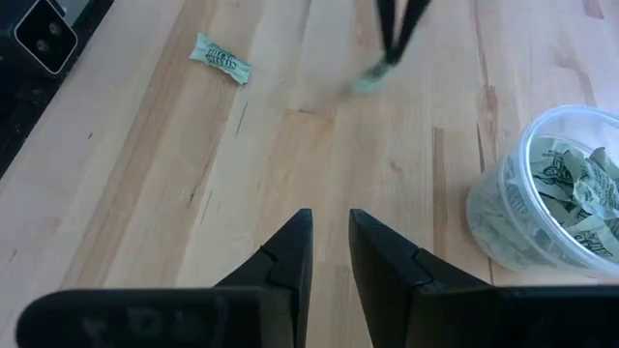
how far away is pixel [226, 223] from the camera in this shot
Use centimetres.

approximately 22.6 centimetres

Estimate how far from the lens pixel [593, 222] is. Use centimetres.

approximately 17.1 centimetres

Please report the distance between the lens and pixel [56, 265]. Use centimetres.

approximately 20.2 centimetres

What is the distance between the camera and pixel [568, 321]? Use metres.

approximately 0.037 metres

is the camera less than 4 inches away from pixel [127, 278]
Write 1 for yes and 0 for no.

0

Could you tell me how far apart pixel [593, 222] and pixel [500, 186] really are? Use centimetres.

approximately 4.8 centimetres

